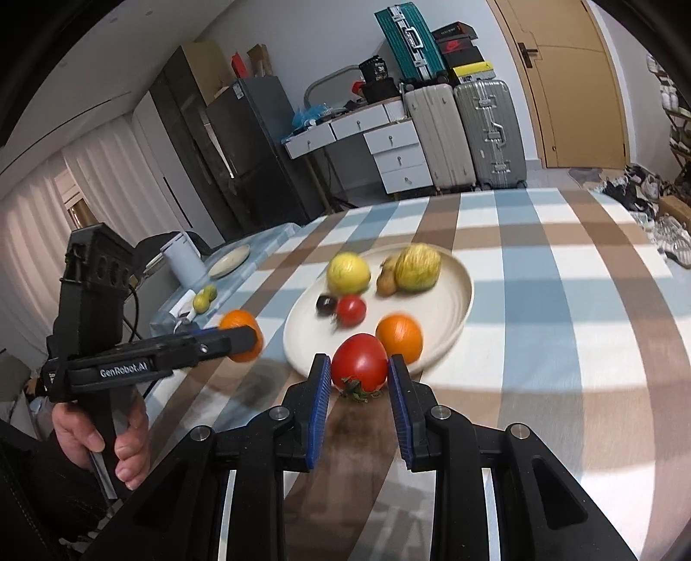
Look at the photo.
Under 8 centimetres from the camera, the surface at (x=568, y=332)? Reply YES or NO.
NO.

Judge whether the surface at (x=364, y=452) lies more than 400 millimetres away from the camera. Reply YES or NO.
NO.

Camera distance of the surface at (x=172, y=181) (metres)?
It's about 2.485 metres away.

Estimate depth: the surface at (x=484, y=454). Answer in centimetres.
6.4 centimetres.

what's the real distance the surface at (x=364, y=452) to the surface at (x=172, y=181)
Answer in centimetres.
My estimate is 364.3 centimetres.

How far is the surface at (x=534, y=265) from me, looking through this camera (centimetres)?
24.8 centimetres.

